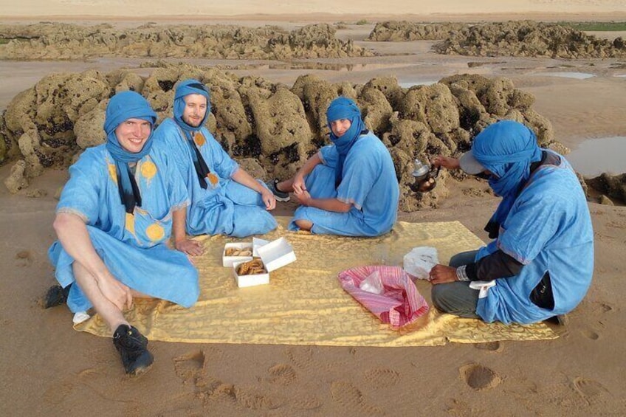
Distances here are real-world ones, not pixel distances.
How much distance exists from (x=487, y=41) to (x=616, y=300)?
63.9 feet

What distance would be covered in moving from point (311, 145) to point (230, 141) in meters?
1.09

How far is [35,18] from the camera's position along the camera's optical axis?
103 feet

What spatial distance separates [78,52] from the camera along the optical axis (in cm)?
1812

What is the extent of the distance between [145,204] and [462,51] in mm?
19037

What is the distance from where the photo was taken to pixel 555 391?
2746mm

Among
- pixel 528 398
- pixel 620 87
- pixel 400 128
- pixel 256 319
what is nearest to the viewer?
pixel 528 398

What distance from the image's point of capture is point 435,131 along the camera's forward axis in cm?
661

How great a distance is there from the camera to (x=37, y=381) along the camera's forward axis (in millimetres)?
2756

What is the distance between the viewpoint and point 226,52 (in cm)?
1811

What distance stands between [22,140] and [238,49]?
13.6 metres

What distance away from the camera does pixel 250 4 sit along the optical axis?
4572cm

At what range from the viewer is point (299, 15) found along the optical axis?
38500 millimetres

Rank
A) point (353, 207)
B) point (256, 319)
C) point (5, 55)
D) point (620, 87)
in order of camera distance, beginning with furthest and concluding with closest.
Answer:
point (5, 55)
point (620, 87)
point (353, 207)
point (256, 319)

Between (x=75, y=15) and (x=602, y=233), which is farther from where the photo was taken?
(x=75, y=15)

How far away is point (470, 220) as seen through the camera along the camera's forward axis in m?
5.15

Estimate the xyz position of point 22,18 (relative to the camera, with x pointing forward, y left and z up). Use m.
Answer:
(30.89, 18.98, 12.39)

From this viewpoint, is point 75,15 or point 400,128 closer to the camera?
point 400,128

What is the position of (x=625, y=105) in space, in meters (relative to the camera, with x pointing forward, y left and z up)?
(11.19, -7.40, 2.45)

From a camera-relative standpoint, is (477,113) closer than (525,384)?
No

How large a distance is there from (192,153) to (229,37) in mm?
17733

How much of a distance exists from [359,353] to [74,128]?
485 cm

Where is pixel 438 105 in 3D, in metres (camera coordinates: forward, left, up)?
(6.62, -1.76, 1.44)
